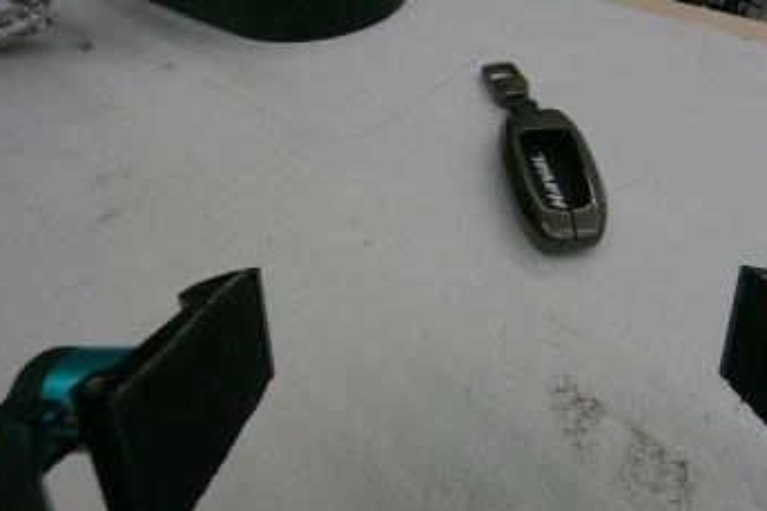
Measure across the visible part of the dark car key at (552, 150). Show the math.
Actual span ≈ 3.6 cm
Edges: (506, 166), (582, 141)
Span in the image = √((582 − 506)² + (166 − 141)²) = 80 px
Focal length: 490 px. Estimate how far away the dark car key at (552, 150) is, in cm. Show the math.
Depth = focal length × actual span / span in the image = 490 × 3.6 / 80 = 22.1 cm
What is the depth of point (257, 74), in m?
0.307
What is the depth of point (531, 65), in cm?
29.9
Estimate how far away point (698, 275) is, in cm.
19.0
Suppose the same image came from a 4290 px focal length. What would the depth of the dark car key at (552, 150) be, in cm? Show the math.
Depth = focal length × actual span / span in the image = 4290 × 3.6 / 80 = 193.1 cm
